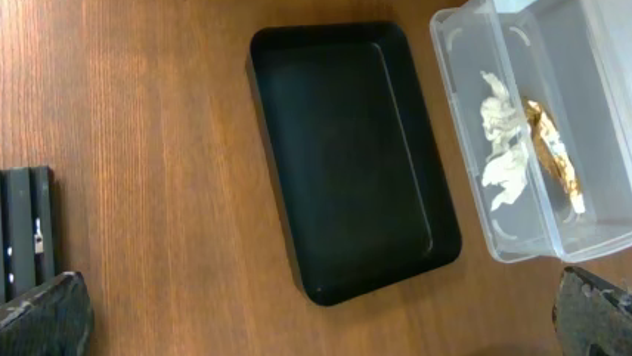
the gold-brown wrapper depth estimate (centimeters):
60.3
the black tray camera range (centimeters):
50.9
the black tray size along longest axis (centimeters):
28.1
